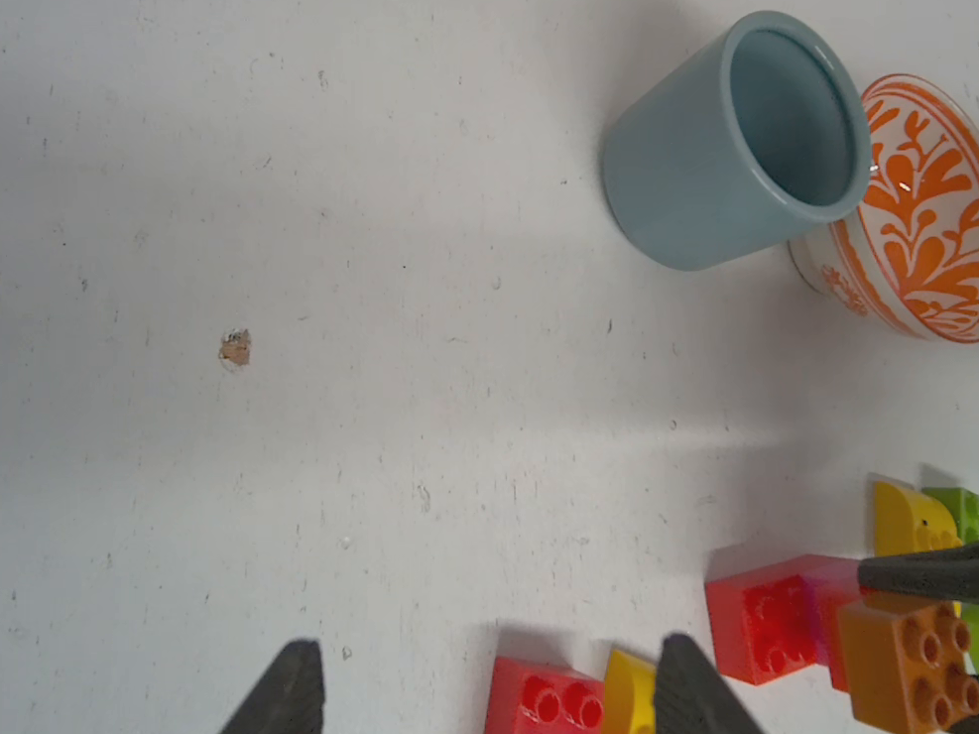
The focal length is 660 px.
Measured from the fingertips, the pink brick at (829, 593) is 22 centimetres away.
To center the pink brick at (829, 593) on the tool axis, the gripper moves 14 centimetres right and 12 centimetres down.
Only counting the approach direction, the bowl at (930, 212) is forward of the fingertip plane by 25 centimetres.
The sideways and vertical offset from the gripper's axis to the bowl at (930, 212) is 24 centimetres right and 4 centimetres down.
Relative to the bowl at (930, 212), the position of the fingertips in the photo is lower.
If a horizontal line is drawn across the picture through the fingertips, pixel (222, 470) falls above it.
